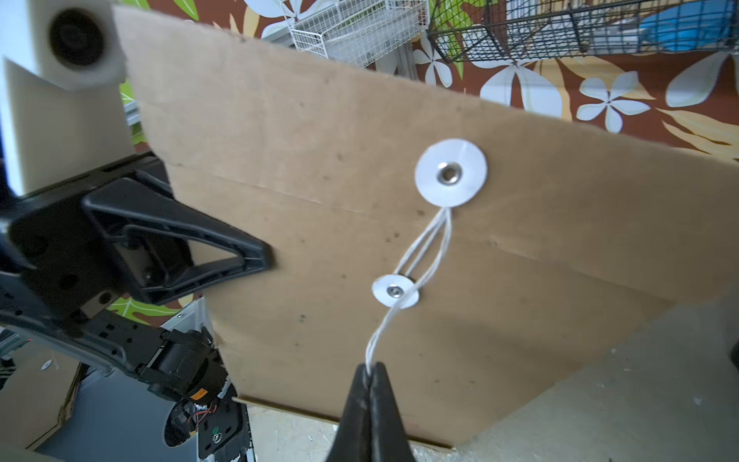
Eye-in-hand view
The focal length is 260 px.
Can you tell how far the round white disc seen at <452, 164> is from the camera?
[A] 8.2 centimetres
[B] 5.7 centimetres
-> A
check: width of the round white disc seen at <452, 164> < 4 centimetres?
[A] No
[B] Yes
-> B
